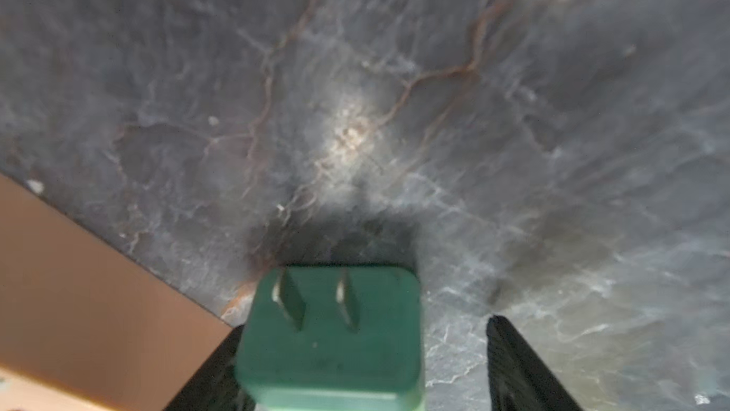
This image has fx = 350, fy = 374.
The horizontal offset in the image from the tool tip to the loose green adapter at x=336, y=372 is 0.7 centimetres left.
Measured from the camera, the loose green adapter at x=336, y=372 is 7.3 centimetres away.
